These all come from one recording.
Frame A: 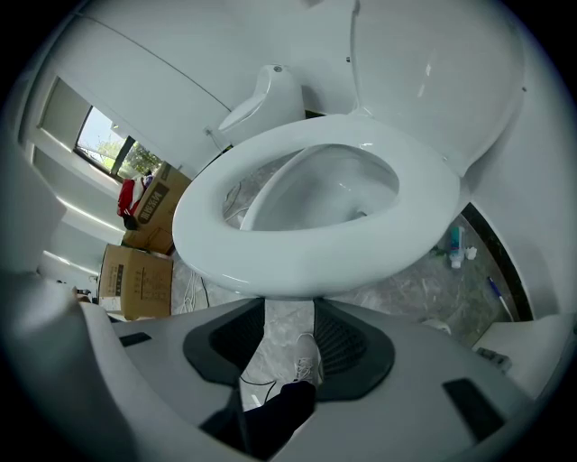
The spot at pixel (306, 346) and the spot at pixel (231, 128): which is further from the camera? The spot at pixel (231, 128).
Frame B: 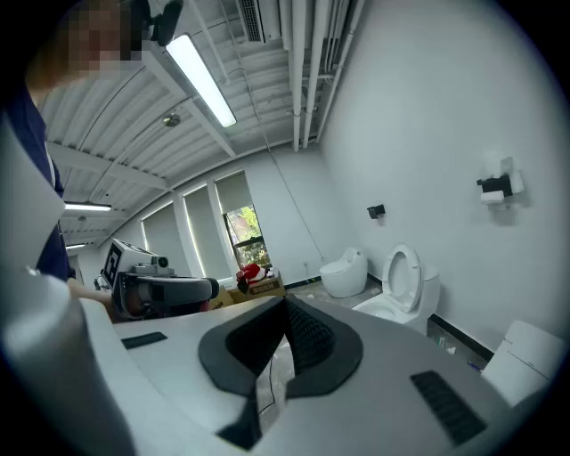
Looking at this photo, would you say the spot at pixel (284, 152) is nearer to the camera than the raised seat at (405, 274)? No.
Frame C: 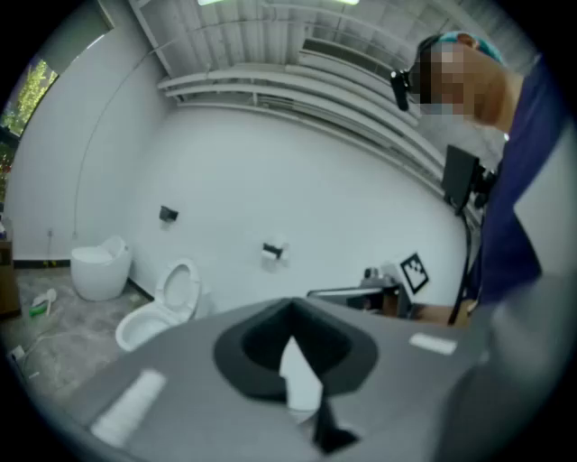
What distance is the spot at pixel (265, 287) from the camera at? 1160 millimeters.
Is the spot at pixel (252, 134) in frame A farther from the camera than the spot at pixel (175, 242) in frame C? No.
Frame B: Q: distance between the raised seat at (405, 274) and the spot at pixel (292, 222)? 1907 millimeters.
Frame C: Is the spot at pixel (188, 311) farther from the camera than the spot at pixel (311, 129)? No.
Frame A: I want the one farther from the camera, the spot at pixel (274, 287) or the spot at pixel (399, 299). The spot at pixel (399, 299).
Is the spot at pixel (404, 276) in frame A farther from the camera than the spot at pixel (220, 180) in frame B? No.
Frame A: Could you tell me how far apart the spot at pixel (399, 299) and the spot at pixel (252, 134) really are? 1225 millimeters.
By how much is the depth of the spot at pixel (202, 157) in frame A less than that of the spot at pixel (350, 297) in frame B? 222 millimeters.
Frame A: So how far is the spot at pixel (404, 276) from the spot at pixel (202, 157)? 2091 millimeters.
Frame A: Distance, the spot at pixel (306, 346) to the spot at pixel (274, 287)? 573 millimeters.
